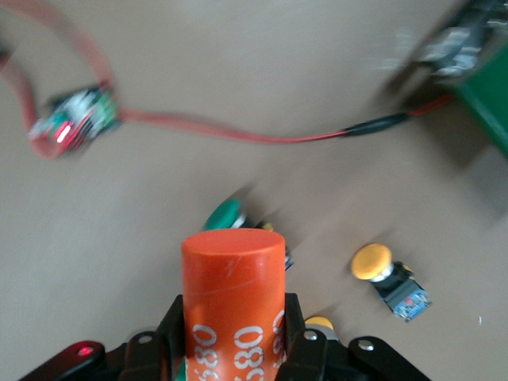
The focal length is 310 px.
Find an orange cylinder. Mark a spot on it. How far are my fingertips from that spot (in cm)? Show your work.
Where the fingertips would meet: at (237, 310), depth ≈ 16.4 cm
Orange cylinder: at (233, 266), depth ≈ 11.7 cm
Ahead = object depth - fingertip depth = 11.7 - 16.4 = -4.7 cm
Right of the fingertips ≈ 0.2 cm
Down from the fingertips ≈ -3.5 cm
Straight-line distance = √(ahead² + right² + down²) = √((-4.7)² + 0.2² + (-3.5)²) = 5.9 cm
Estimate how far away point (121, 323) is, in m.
0.301
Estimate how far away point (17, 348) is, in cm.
29.8
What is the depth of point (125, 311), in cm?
29.8
